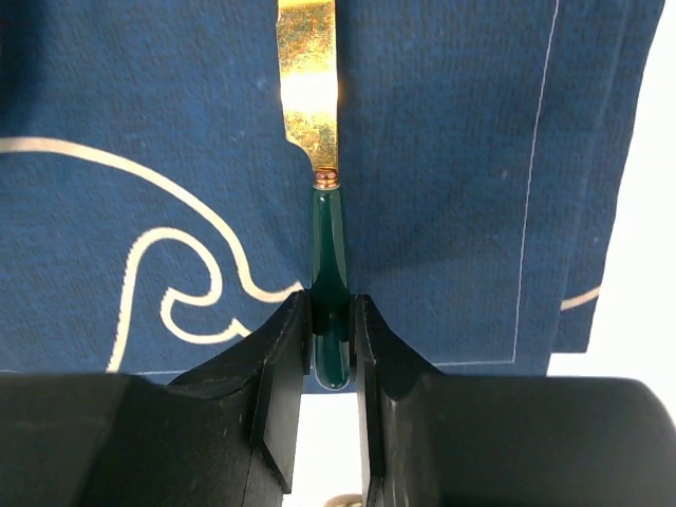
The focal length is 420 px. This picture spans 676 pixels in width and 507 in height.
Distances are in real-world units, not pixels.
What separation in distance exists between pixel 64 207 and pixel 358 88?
4.45 inches

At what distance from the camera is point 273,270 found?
6.29 inches

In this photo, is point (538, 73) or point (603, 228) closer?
point (538, 73)

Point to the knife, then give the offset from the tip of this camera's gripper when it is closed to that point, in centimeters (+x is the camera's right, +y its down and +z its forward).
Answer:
(327,243), offset (0.0, -2.1, -1.6)

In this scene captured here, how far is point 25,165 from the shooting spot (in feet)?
0.462

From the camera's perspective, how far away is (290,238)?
0.500 ft

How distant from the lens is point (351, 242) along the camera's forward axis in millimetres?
153

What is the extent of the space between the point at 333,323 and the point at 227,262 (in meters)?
0.048

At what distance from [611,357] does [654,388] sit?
0.033m

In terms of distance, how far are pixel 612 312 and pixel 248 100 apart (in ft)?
0.532

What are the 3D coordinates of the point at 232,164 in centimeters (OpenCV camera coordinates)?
(-3.8, -2.9, 13.9)

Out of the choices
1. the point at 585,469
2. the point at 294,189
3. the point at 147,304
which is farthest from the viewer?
the point at 147,304

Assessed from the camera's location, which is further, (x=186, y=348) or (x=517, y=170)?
(x=186, y=348)

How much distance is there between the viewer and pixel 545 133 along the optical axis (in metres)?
0.131

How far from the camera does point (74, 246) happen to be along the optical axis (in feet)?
0.513

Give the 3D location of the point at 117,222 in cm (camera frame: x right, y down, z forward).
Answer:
(-8.4, -1.0, 15.1)

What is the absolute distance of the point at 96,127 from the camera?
0.133 m

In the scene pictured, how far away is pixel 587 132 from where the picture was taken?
131 millimetres
